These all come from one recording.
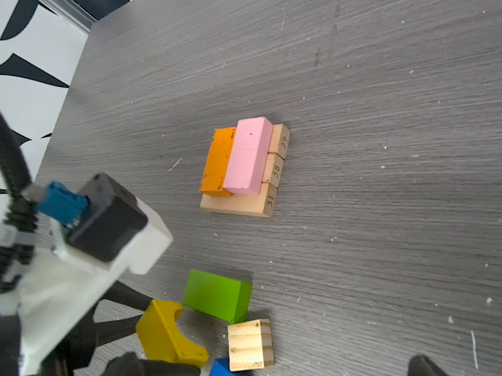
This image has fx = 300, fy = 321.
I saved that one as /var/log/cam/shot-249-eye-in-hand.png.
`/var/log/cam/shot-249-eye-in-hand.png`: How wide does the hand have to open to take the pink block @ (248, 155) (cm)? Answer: The span of the pink block @ (248, 155) from edge to edge is 3.2 cm.
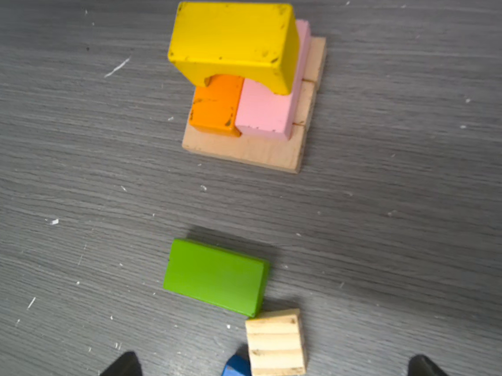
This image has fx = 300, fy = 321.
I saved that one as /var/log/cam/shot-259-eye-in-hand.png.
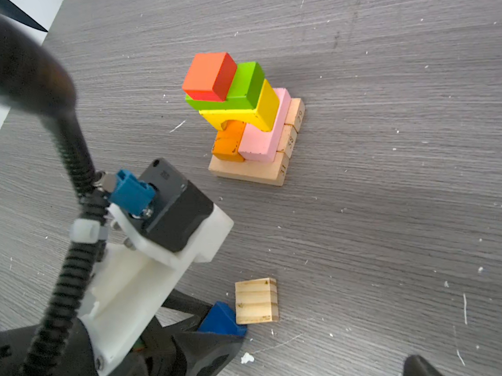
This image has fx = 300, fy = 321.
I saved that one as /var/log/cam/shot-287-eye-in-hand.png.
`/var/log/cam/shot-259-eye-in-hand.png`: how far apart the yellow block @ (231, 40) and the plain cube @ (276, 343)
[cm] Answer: The 3D distance between the yellow block @ (231, 40) and the plain cube @ (276, 343) comes to 14.6 cm.
